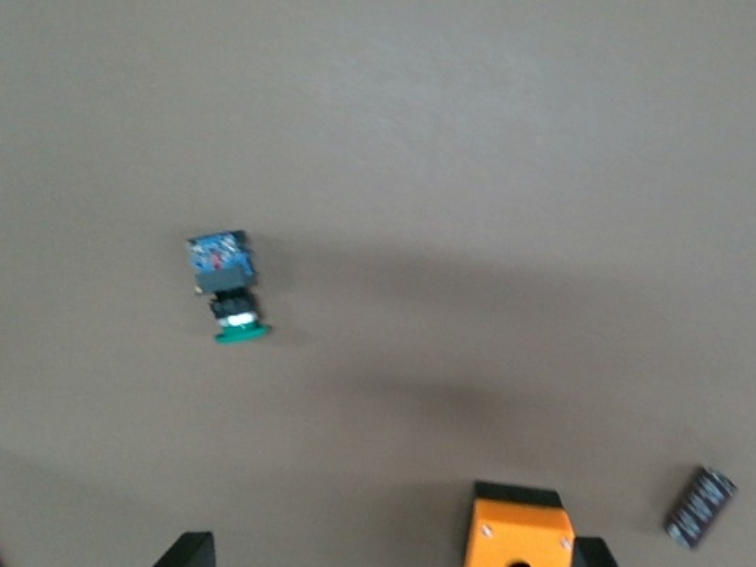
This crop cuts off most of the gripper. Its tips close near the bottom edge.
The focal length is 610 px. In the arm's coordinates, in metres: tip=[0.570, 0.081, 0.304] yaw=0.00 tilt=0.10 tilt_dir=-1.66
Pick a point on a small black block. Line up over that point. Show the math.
Small black block: pixel (700, 506)
Going straight down, the gripper lands at: (424, 321)
Offset right in the picture ≈ 0.215 m
Offset up in the picture ≈ -0.150 m
Picture right, in the arm's axes = (cos(yaw), sin(yaw)) = (cos(0.00), sin(0.00)) = (1.000, 0.000)
Picture up, in the arm's axes = (-sin(yaw), cos(yaw)) = (0.000, 1.000)
Move = offset right × picture right + offset up × picture up = 0.215 × (1.000, 0.000) + (-0.150) × (0.000, 1.000) = (0.215, -0.150) m
Target = tip + move = (0.570, 0.081) + (0.215, -0.150) = (0.785, -0.069) m
Distance to move = √(0.215² + (-0.150)²) = 0.262 m
Already lined up (within 0.02 m)? 0.262 ≥ 0.02, so no
